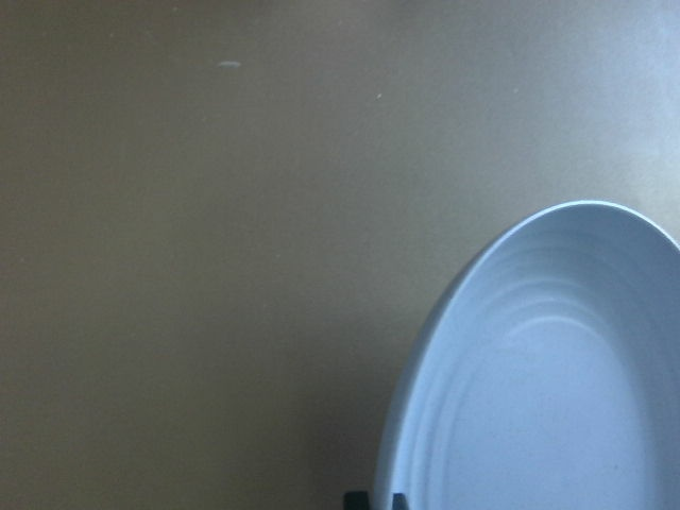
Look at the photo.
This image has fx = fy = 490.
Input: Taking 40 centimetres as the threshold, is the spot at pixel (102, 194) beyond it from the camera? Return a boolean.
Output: false
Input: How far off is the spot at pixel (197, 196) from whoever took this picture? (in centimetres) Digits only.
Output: 21.5
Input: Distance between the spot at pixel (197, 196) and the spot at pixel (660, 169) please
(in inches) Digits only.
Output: 12.2
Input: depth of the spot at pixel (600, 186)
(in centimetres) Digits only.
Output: 31.3
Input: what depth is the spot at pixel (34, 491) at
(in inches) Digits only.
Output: 7.2
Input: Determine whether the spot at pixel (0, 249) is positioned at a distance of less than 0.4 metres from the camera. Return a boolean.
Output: true
